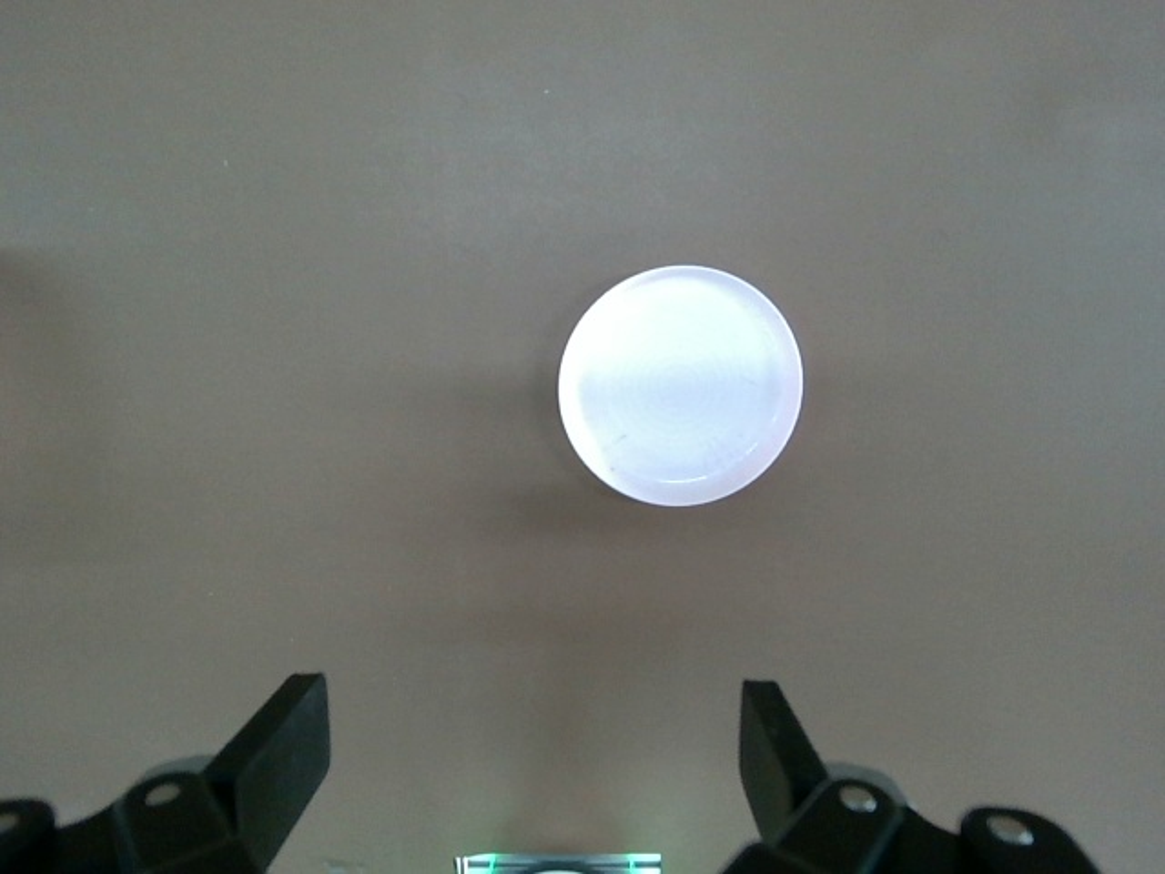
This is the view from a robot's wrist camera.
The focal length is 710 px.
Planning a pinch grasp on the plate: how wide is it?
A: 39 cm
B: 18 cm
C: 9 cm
B
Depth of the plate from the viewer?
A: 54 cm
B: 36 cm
A
